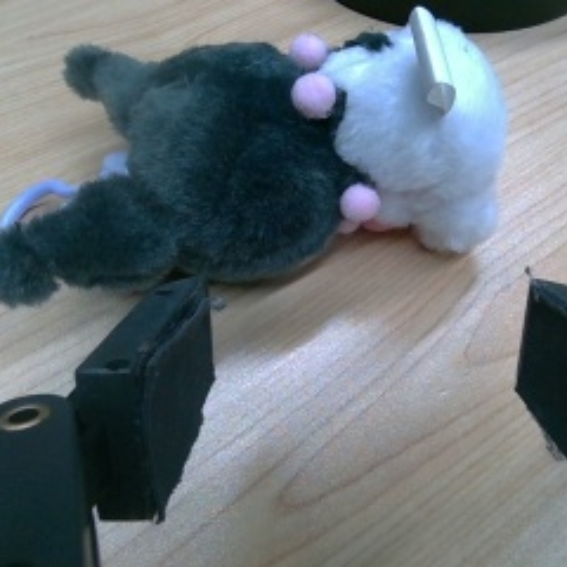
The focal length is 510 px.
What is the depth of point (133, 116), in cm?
12.7
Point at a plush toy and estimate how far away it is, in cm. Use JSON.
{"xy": [291, 147], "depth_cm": 12.0}
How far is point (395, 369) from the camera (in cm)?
13.4
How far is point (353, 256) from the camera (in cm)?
15.5
